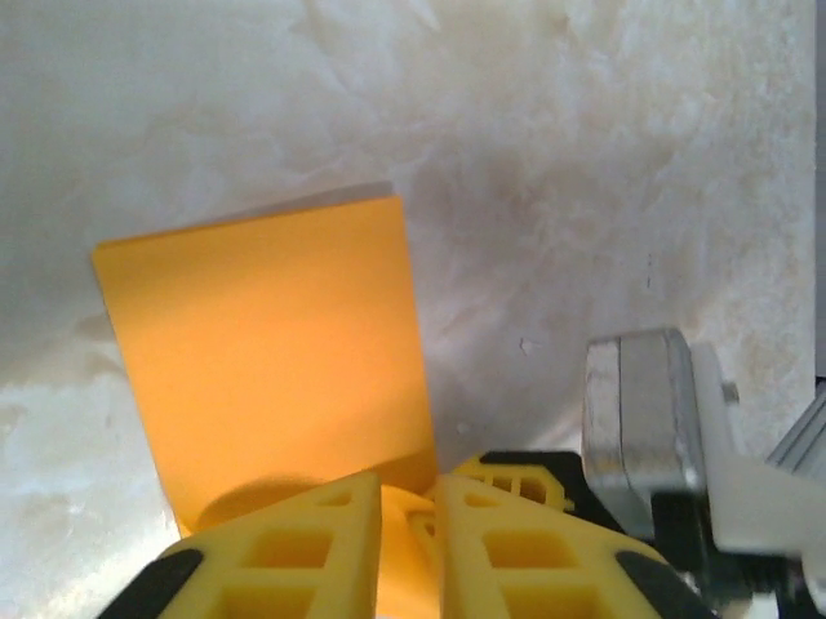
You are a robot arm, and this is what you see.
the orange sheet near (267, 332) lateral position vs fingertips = Left by 0.045 m.
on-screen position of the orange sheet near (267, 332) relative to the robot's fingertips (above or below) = Above.
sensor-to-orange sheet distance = 0.163 m.
